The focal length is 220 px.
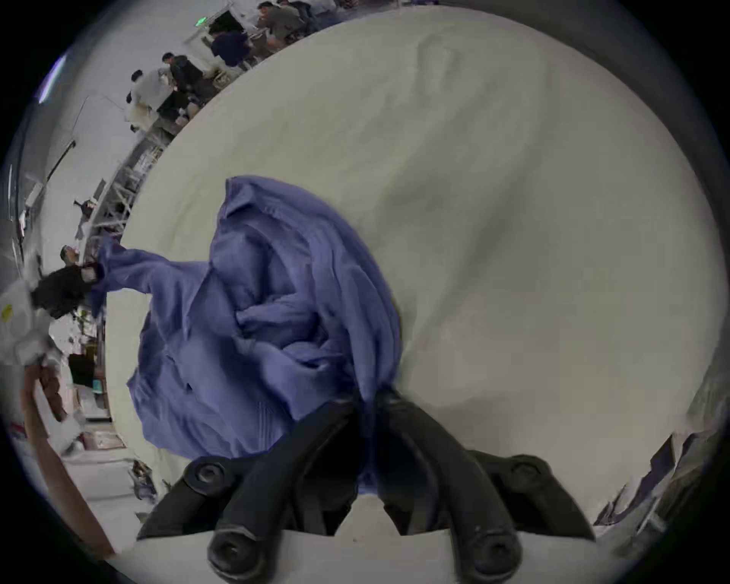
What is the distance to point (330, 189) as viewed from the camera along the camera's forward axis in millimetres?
158

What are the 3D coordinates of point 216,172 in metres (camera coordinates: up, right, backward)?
(0.184, -0.227, -0.246)

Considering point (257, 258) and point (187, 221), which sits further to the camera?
point (187, 221)

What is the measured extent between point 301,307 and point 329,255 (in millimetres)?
29

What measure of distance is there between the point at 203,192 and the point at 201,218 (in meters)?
0.063

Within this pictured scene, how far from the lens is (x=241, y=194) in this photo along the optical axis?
119 mm

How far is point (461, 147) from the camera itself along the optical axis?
0.131 metres

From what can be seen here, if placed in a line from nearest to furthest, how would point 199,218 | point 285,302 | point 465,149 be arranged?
1. point 285,302
2. point 465,149
3. point 199,218

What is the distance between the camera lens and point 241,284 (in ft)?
0.373

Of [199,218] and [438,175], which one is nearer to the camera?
[438,175]

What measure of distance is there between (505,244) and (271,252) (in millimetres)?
141

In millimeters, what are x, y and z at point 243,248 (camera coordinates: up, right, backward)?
(26, -72, -114)

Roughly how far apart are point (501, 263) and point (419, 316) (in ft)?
0.197

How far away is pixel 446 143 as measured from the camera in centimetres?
13.5

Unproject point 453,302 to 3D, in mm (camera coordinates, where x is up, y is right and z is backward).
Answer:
(-6, 52, -121)

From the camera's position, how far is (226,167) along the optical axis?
237 mm

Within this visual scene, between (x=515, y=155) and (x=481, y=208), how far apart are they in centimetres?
6.4

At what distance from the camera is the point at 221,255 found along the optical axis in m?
0.117

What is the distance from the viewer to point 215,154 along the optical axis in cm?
27.2

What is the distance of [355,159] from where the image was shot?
15.8cm

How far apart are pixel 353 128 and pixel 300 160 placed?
6.0 cm

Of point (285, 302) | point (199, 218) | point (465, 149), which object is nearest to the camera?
point (285, 302)

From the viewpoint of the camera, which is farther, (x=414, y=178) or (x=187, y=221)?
(x=187, y=221)
